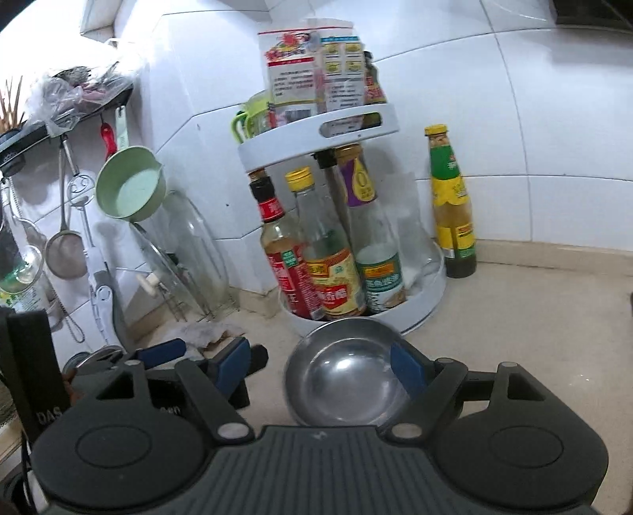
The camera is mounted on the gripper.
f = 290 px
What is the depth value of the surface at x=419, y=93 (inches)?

Around 17.1in.

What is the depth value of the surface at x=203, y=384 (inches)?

Around 2.9in.

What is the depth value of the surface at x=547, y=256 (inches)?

Around 16.3in.

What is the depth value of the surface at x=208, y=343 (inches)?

Around 20.4in.

